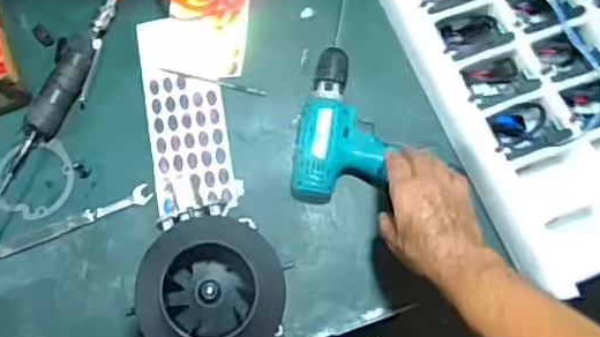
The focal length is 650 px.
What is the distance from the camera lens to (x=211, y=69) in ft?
2.77

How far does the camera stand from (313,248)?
2.645ft

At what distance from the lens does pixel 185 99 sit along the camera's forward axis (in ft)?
2.74

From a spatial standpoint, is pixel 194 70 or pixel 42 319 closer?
pixel 42 319

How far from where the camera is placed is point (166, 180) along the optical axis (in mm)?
811

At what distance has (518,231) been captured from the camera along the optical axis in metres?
0.77

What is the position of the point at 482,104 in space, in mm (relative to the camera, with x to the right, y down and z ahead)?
(216, -80, 794)

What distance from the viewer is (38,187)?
0.81 m

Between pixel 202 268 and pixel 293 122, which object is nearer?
pixel 202 268

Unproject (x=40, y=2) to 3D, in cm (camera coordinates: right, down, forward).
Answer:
(-36.3, -23.1, 85.9)

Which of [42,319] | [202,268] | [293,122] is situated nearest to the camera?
[202,268]

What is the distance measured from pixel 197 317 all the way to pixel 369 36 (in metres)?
0.55

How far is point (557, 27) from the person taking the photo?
817 millimetres

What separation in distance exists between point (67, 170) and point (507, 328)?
21.42 inches

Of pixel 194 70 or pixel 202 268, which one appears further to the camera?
pixel 194 70

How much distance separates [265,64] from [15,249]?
15.37 inches

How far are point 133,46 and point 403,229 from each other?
1.419ft

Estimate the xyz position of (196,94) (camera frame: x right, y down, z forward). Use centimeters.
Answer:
(-13.7, -9.9, 83.8)

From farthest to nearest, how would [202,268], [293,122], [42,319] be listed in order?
[293,122], [42,319], [202,268]

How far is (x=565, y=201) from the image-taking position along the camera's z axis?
0.80 m

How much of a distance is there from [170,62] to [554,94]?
1.581 feet

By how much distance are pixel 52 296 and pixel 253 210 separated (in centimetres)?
25.7

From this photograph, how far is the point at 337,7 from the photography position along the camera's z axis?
87.0 centimetres
